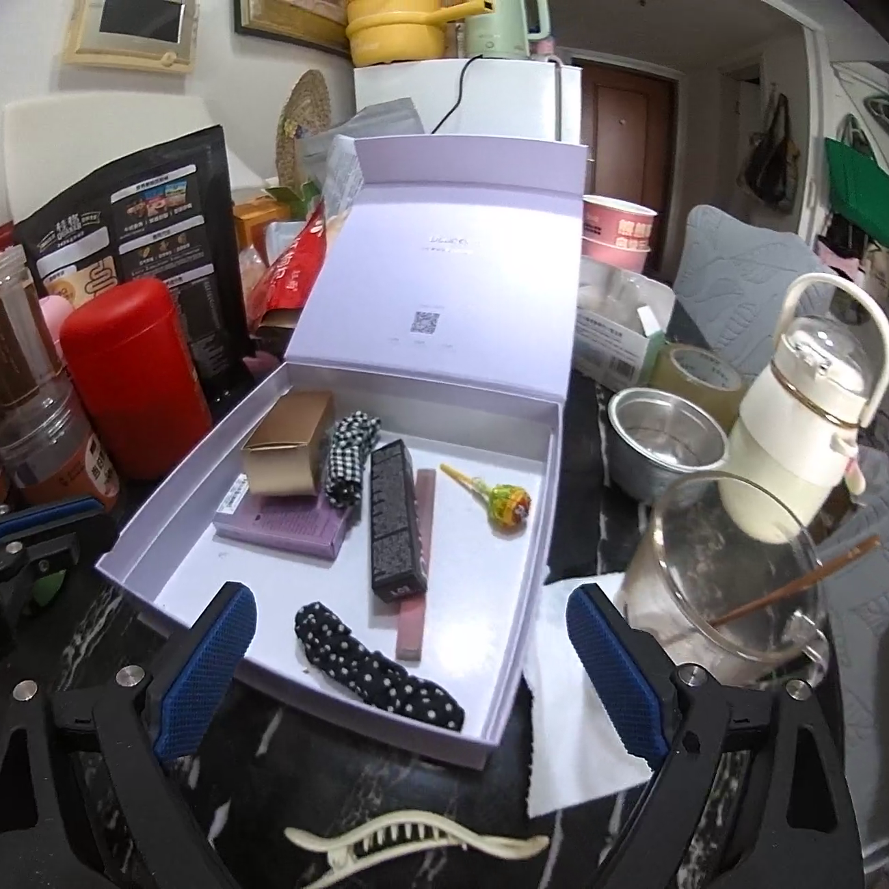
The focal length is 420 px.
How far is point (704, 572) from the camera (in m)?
0.16
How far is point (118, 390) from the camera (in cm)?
25.3
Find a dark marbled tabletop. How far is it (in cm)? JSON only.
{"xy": [394, 773], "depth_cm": 16.1}
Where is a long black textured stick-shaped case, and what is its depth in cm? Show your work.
Position in the image: (397, 524)
Edge pixels: (369, 525), (418, 518)
Size in the image = √((418 − 369)² + (525 − 518)²) = 49 px
True size ≈ 2.9 cm
Distance from the camera = focal length × true size ÷ size in the image = 420 × 2.9 ÷ 49 = 24.9 cm
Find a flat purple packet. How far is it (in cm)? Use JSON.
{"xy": [291, 531], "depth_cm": 24.9}
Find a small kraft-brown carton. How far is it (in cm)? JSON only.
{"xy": [284, 445], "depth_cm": 24.4}
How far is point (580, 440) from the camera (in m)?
0.33
